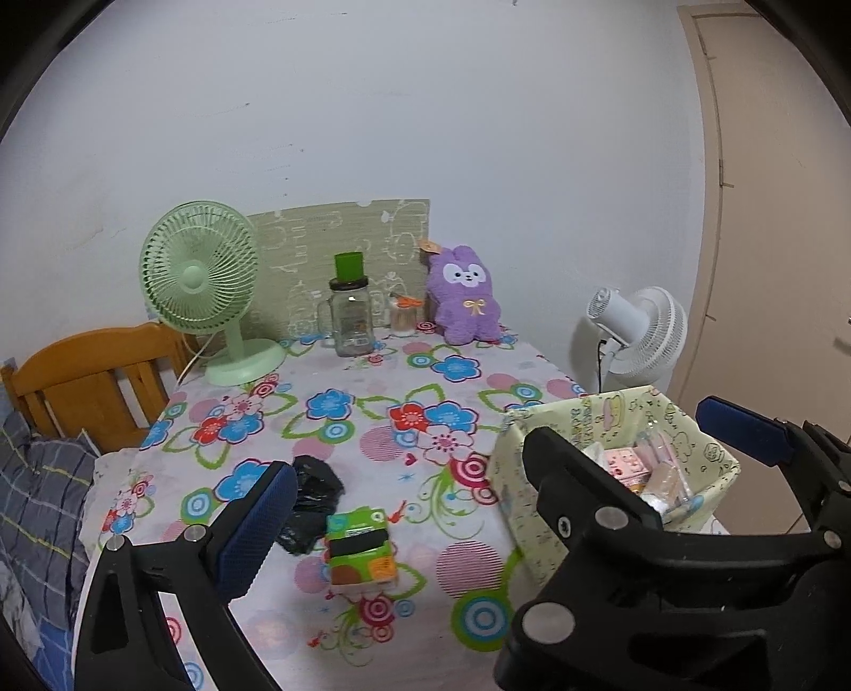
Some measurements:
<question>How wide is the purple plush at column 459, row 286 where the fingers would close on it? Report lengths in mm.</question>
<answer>Around 116 millimeters.</answer>
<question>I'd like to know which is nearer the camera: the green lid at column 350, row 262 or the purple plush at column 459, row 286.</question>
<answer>The green lid.</answer>
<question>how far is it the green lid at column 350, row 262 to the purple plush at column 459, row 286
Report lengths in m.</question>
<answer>Around 0.219 meters.</answer>
